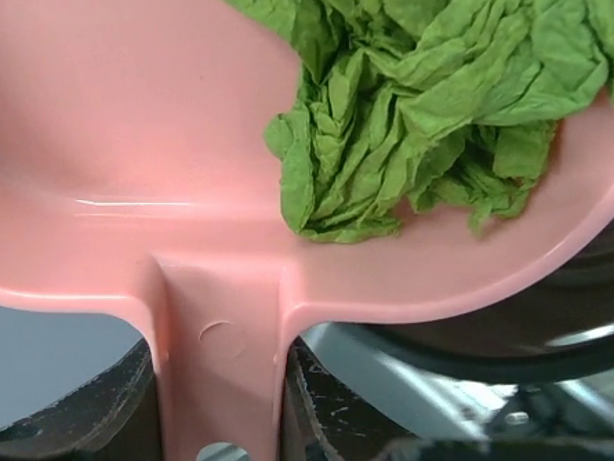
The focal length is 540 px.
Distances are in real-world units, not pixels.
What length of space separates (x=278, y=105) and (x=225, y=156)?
0.016 m

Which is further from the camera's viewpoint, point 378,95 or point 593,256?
point 593,256

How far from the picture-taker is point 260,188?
0.415 feet

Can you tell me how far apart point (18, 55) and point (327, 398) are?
93 mm

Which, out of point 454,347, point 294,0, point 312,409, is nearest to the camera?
point 312,409

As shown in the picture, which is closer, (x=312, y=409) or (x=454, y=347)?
(x=312, y=409)

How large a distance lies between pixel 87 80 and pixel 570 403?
0.401 metres

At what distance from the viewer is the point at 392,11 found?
0.340 ft

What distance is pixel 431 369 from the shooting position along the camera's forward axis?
205mm

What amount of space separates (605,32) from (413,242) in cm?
4.9

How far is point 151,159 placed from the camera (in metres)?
0.121

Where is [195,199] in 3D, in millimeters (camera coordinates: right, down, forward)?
(-26, -7, 126)

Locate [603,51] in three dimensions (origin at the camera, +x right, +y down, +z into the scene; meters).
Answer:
(0.049, -0.029, 0.096)

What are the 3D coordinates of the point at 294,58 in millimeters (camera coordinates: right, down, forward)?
(-3, -35, 114)

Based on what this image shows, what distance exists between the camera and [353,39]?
0.361ft

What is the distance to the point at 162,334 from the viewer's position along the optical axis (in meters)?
0.106

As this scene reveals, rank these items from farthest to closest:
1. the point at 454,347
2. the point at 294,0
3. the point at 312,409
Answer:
the point at 454,347
the point at 294,0
the point at 312,409

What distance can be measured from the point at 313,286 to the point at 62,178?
64 millimetres

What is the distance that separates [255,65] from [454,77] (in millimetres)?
40

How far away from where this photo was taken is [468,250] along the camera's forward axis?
112mm

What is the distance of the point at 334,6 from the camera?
10.7 centimetres

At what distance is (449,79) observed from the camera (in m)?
0.104

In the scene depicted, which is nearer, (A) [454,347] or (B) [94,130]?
(B) [94,130]
